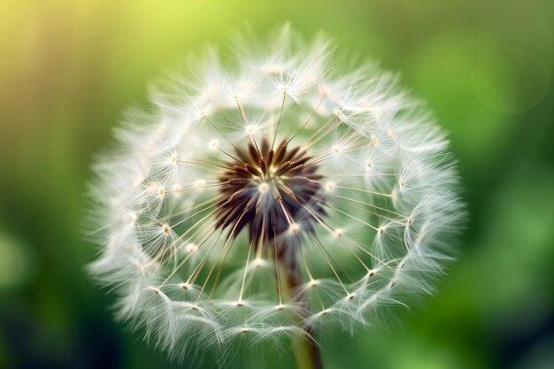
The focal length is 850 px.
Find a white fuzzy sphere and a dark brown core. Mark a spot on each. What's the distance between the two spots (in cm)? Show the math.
White fuzzy sphere: at (326, 231), depth ≈ 11.0 cm
Dark brown core: at (269, 191), depth ≈ 9.7 cm
Offset across the image ≈ 0.9 cm
Depth offset = 11.0 − 9.7 = 1.3 cm
Distance = √(offset across the image² + depth offset²) = √(0.9² + 1.3²) = 1.6 cm
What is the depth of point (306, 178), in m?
0.10
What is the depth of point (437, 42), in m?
0.14
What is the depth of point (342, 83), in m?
0.11
